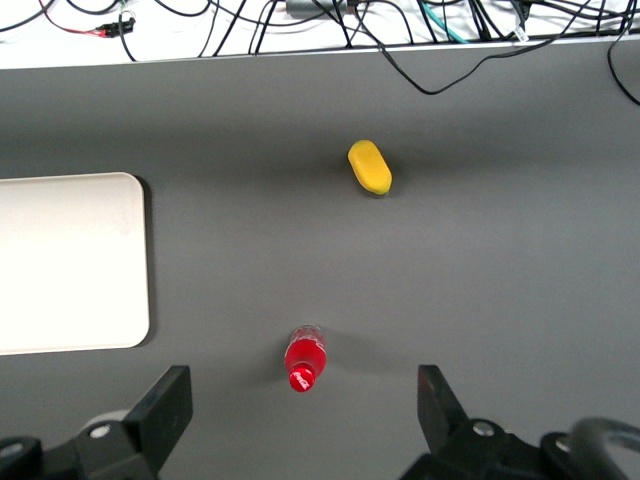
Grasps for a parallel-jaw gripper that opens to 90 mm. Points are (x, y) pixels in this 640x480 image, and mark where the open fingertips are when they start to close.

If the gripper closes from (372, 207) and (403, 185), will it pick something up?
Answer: No

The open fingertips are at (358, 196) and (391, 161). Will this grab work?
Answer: Yes

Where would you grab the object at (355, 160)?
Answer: [[342, 158], [393, 186]]

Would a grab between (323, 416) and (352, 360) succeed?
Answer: No

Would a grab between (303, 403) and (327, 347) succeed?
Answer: Yes

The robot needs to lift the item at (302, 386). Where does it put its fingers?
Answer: [[280, 347], [333, 384]]

